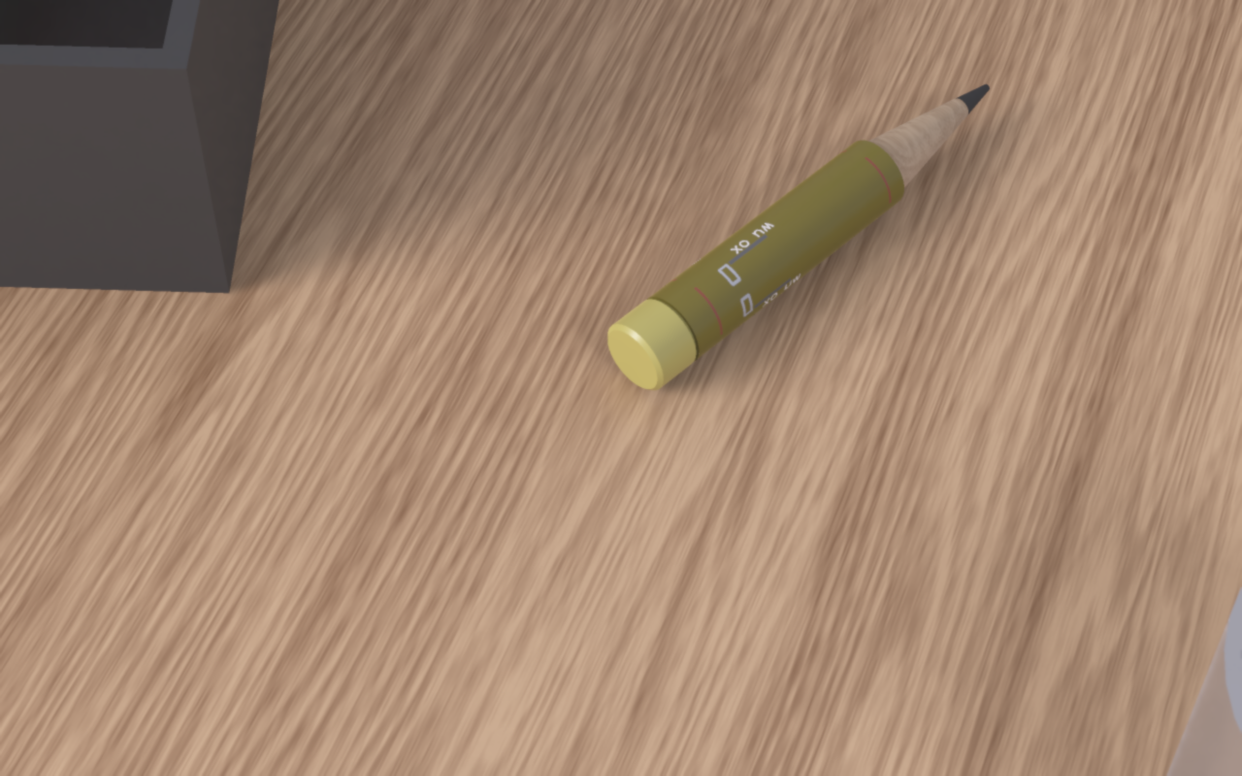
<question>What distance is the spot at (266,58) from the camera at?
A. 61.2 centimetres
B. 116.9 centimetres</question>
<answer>A.</answer>
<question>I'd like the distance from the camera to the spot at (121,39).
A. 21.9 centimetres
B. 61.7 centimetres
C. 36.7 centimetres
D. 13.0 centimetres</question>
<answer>B.</answer>
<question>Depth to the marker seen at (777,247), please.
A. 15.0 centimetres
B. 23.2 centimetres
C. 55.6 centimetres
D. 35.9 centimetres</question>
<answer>C.</answer>
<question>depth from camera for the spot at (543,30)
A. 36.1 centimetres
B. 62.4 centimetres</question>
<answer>B.</answer>
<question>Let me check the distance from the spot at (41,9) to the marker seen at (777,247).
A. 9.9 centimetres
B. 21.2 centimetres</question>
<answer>B.</answer>
